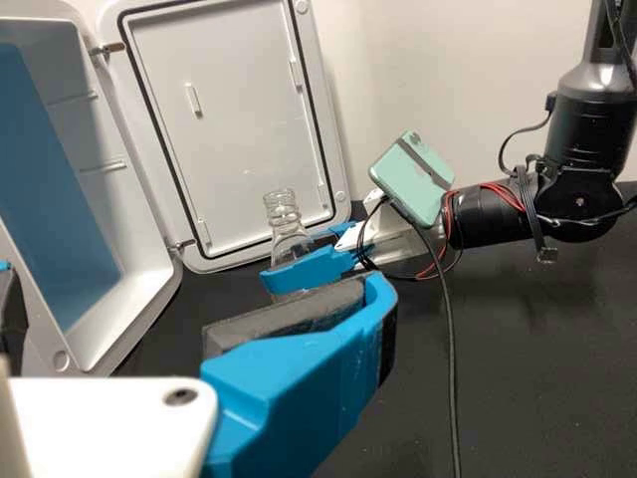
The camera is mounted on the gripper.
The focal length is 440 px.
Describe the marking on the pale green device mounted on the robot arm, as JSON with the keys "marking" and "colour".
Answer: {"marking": "a band running across it", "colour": "grey"}
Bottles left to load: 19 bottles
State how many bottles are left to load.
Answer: 19 bottles
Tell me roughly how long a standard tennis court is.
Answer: A standard tennis court is about 23.8 metres (78 feet) long.
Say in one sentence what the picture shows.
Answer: The picture shows two blue-fingered robot grippers, one of them at a clear bottle, beside an open white box on a black surface.
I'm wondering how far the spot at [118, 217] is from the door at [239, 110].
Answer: Between the door at [239, 110] and the spot at [118, 217], the distance is 0.214 m.
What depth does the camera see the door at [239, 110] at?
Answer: The z-distance from the camera to the door at [239, 110] is 0.593 m.
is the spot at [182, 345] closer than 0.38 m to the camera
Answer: nope
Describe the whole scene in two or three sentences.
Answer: A black robot arm with a blue-tipped gripper holds a clear bottle above a dark surface, with a pale green device strapped near its wrist. Another blue and white gripper reaches in from the foreground. On the left, a white box with a blue inner surface stands with its door open, against a pale wall.
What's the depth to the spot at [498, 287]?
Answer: The distance from the camera to the spot at [498, 287] is 0.473 m.
